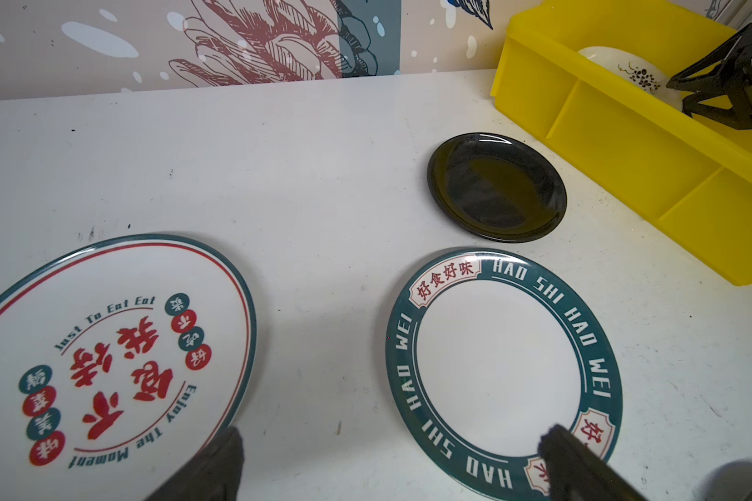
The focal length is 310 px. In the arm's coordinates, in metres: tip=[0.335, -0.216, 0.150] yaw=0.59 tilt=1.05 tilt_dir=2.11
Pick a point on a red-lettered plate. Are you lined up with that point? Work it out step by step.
Red-lettered plate: at (99, 359)
Where the gripper would land if lowered straight down: (371, 464)
Gap right in the image ≈ -0.201 m
Gap up in the image ≈ 0.063 m
Image right, in the arm's axes = (cos(yaw), sin(yaw)) = (cos(0.59), sin(0.59)) = (0.831, 0.556)
Image up, in the arm's axes = (-sin(yaw), cos(yaw)) = (-0.556, 0.831)
Move = gap right · image right + gap up · image up = -0.201 · (0.831, 0.556) + 0.063 · (-0.556, 0.831) = (-0.202, -0.059) m
Goal = tip + move = (0.335, -0.216) + (-0.202, -0.059) = (0.133, -0.275) m
Length of the move = √((-0.202)² + (-0.059)²) = 0.210 m
Lined up (within 0.02 m)? 0.210 ≥ 0.02, so no
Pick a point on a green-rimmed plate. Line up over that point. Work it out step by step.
Green-rimmed plate: at (501, 372)
Where the gripper would land if lowered straight down: (371, 464)
Gap right in the image ≈ 0.104 m
Gap up in the image ≈ 0.058 m
Image right, in the arm's axes = (cos(yaw), sin(yaw)) = (cos(0.59), sin(0.59)) = (0.831, 0.556)
Image up, in the arm's axes = (-sin(yaw), cos(yaw)) = (-0.556, 0.831)
Move = gap right · image right + gap up · image up = 0.104 · (0.831, 0.556) + 0.058 · (-0.556, 0.831) = (0.054, 0.106) m
Goal = tip + move = (0.335, -0.216) + (0.054, 0.106) = (0.389, -0.110) m
Length of the move = √(0.054² + 0.106²) = 0.119 m
Lined up before the move (within 0.02 m)? 0.119 ≥ 0.02, so no
